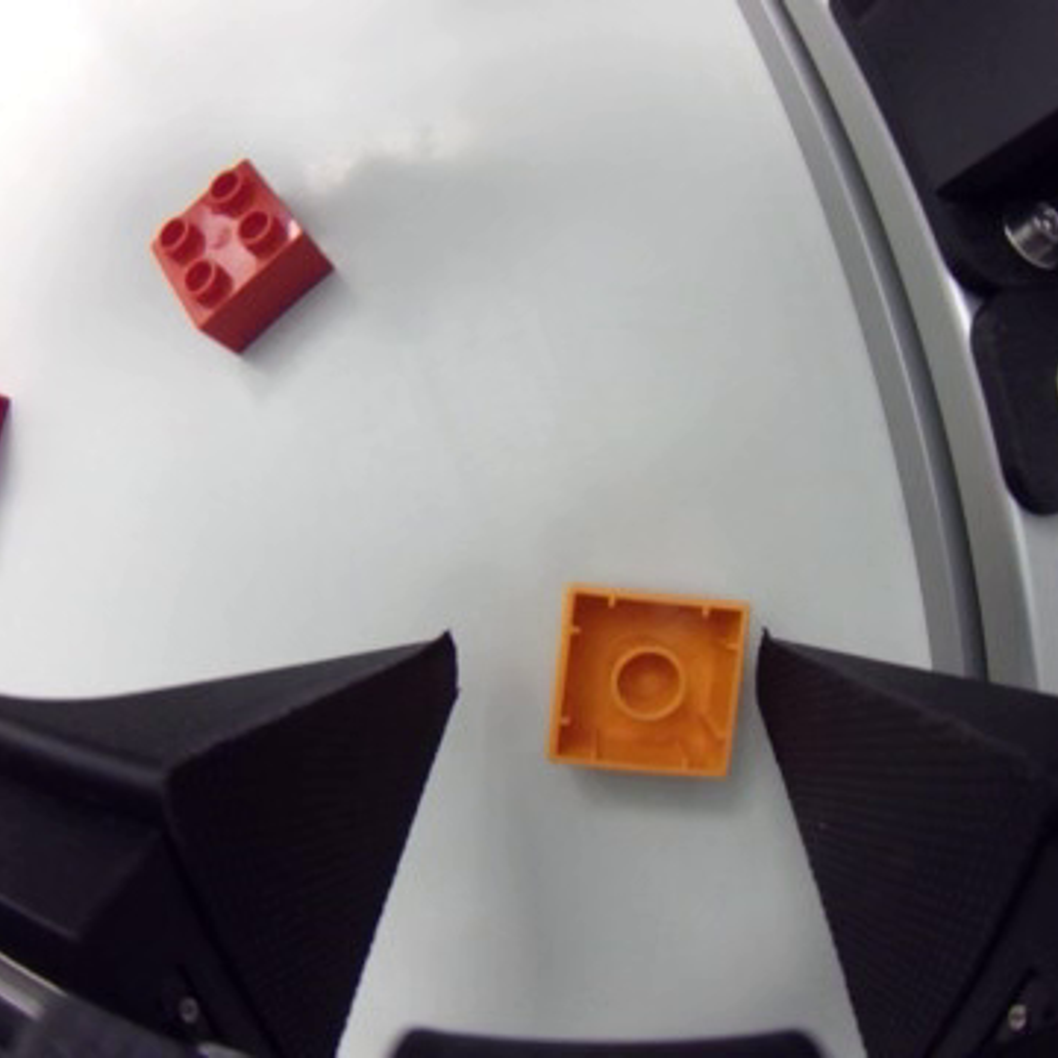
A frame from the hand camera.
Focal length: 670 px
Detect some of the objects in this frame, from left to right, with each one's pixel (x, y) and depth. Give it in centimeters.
- red toy brick: [236, 260]; 12.4 cm
- orange toy brick: [645, 683]; 11.3 cm

